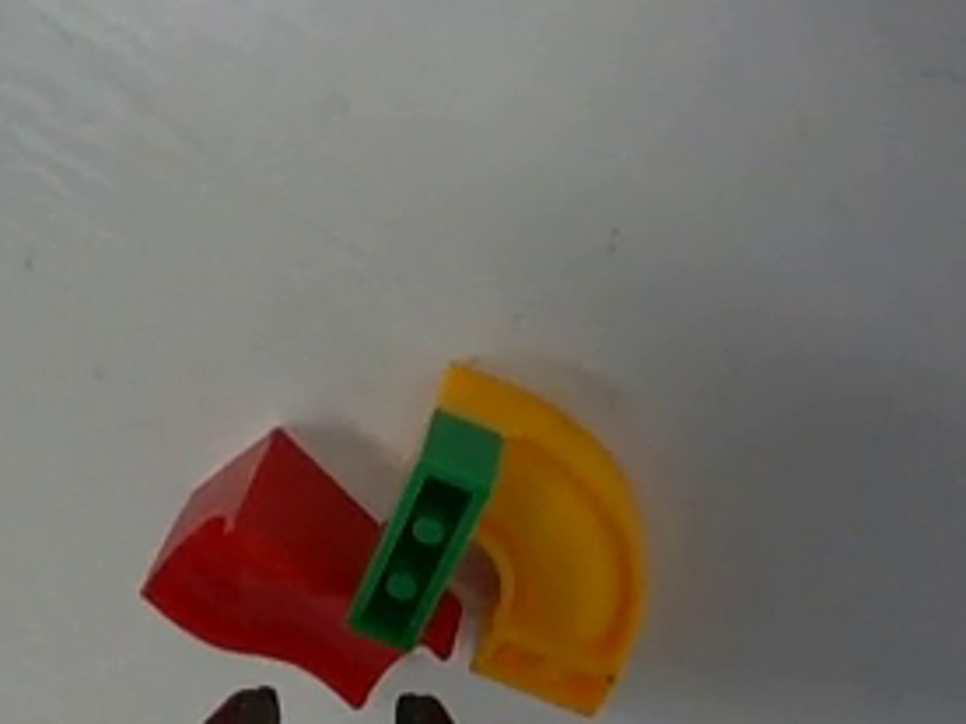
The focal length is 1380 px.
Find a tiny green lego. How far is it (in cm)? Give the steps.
Location: (449, 484)
Edge pixels: (380, 642), (476, 425)
Apparent size = sqrt((476 - 380)^2 + (642 - 425)^2) = 237 px
Real size ≈ 2.5 cm
Distance from the camera = focal length * real size / apparent size = 1380 * 2.5 / 237 = 14.6 cm
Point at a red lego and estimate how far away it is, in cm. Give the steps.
Location: (271, 543)
Edge pixels: (254, 651), (341, 487)
Apparent size = sqrt((341 - 254)^2 + (651 - 487)^2) = 186 px
Real size ≈ 2.1 cm
Distance from the camera = focal length * real size / apparent size = 1380 * 2.1 / 186 = 15.6 cm
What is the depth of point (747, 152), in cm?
12.6
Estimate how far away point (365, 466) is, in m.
0.155
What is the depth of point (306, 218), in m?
0.138
